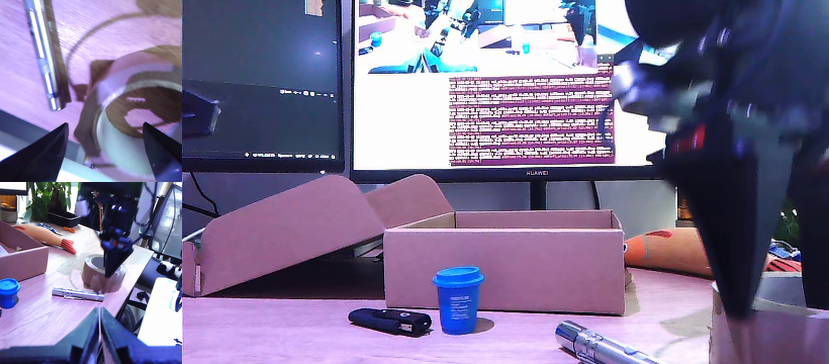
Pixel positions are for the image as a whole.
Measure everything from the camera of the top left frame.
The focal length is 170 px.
[request] Are the camera and the torch at pixel (x=43, y=53) less than 200 millimetres apart?
[reply] Yes.
[request] Range to point (x=76, y=50) in millimeters? No need to be exact.
[reply] ~164 millimetres.
[request] Check if point (x=101, y=7) is closer to camera than point (x=131, y=84).
[reply] No.
[request] Are the camera and point (x=157, y=151) more than 200 millimetres apart?
[reply] No.
[request] Range to point (x=107, y=22) in millimeters? No need to be exact.
[reply] ~150 millimetres.
